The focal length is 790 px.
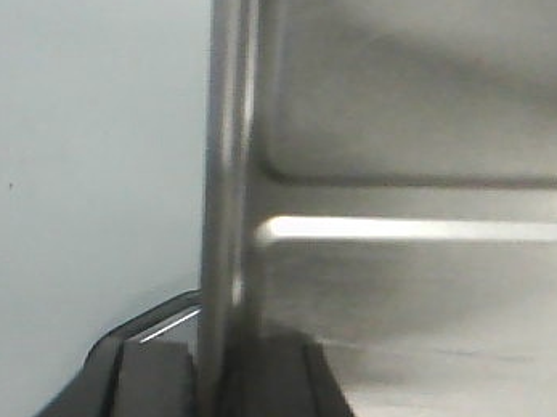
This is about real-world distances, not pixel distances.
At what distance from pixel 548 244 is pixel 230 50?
0.071 meters

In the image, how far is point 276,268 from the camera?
139 mm

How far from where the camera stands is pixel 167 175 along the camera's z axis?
1.084 metres

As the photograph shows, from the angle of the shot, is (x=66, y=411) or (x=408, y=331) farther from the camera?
(x=408, y=331)

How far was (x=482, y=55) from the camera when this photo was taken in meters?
0.140

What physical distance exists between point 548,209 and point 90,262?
35.43 inches

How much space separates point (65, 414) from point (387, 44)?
0.080 meters

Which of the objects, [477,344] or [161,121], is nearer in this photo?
[477,344]

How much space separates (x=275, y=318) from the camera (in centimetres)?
14.0

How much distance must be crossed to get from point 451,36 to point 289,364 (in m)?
0.064

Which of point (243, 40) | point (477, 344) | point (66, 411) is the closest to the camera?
point (66, 411)

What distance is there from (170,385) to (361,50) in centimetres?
6.4

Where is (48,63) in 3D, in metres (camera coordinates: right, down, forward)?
(-0.268, -0.171, 0.913)

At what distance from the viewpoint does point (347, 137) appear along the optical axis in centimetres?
13.9

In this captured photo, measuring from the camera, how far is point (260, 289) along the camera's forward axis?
0.138m

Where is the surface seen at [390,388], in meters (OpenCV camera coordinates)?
(0.022, 0.035, 0.158)

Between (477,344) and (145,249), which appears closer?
(477,344)

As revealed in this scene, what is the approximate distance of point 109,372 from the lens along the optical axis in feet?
0.345

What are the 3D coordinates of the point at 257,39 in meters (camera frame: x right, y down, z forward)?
(-0.003, -0.027, 0.129)

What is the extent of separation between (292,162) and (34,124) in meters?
0.851

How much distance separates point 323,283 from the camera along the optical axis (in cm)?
14.3

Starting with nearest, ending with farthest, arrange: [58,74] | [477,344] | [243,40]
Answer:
1. [243,40]
2. [477,344]
3. [58,74]

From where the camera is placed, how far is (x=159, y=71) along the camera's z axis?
101.7cm
